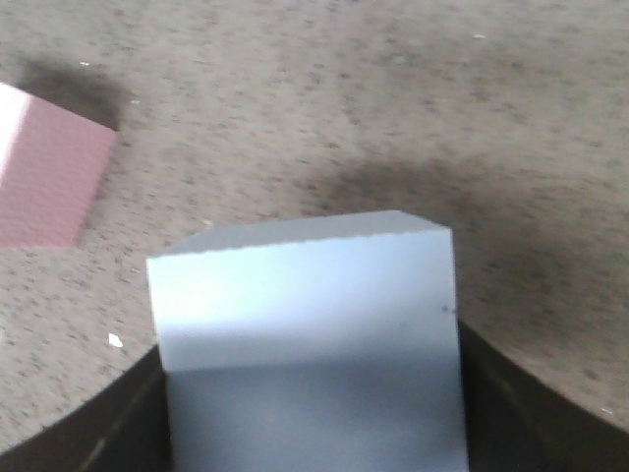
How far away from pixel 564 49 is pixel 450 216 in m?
0.085

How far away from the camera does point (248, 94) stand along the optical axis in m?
0.224

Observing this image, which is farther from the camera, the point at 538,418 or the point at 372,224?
the point at 372,224

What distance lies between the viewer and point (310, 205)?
218 millimetres

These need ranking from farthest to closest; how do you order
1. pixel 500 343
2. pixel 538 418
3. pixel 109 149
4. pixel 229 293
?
pixel 109 149 → pixel 500 343 → pixel 229 293 → pixel 538 418

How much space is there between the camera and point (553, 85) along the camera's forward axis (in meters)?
0.207

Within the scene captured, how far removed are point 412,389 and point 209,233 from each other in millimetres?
69

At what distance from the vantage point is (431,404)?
9.7 cm

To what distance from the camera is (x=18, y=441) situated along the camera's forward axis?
0.763 ft

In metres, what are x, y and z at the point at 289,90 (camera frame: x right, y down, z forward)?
(-0.010, -0.061, 0.222)

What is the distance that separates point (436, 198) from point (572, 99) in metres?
0.069

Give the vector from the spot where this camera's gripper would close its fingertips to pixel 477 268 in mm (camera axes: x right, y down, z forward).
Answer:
(68, -13, 91)

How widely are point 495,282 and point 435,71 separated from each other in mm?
95

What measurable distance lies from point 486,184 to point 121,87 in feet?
0.573

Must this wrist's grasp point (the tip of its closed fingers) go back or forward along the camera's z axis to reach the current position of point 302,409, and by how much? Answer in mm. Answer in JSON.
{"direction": "back", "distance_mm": 19}

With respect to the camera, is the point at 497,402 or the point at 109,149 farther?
the point at 109,149

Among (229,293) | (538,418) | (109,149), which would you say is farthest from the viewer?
(109,149)

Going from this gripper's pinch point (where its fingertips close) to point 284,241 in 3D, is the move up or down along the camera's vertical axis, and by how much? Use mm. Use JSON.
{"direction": "up", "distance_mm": 28}

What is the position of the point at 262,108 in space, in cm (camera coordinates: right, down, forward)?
(-2.2, -5.3, 22.3)

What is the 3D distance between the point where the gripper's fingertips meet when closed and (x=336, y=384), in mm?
19

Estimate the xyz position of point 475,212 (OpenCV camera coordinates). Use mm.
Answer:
(70, -5, 209)

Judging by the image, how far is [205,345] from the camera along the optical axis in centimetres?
9.7

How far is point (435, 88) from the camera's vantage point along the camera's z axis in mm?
214

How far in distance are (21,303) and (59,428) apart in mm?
192

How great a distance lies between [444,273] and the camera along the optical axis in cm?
9.6

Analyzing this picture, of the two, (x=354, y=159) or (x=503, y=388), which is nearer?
(x=503, y=388)

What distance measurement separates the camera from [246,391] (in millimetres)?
97
